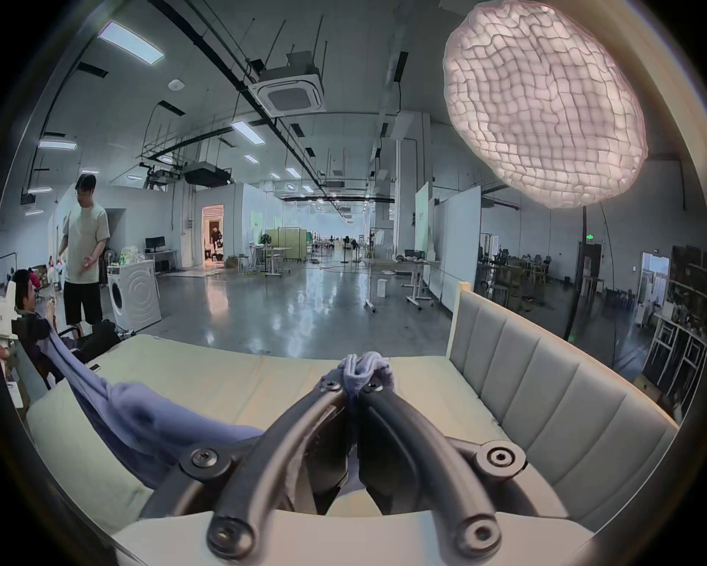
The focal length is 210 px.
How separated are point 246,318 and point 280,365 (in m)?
2.075

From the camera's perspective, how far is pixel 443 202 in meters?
3.288

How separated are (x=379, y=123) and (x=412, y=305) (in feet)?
15.447

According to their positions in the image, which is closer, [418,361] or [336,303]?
[418,361]

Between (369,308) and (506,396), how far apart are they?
268.6 centimetres

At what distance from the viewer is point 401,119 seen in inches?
123.75

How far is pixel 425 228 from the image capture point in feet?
11.903

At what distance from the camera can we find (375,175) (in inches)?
260.56

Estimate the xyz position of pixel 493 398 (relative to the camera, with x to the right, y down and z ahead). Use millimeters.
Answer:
(490, 402, 552)

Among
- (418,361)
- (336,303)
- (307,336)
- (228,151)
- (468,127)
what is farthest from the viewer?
(228,151)

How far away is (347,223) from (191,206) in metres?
5.752

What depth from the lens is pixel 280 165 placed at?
21.256ft

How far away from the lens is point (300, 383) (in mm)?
776

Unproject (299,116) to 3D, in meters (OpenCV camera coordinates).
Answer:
(-1.636, -5.029, 4.875)

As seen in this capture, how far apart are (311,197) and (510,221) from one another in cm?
783.9

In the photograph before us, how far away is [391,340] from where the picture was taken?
2.149 meters

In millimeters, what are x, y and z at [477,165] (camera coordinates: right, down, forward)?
(4592, -4370, 6095)

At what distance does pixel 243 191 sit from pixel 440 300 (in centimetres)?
658.3

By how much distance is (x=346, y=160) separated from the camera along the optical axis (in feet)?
22.743

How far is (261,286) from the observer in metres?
4.259

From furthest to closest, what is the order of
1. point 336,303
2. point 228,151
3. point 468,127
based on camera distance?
point 228,151 > point 336,303 > point 468,127

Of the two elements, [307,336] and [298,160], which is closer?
[307,336]

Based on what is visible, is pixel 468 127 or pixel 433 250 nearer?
pixel 468 127
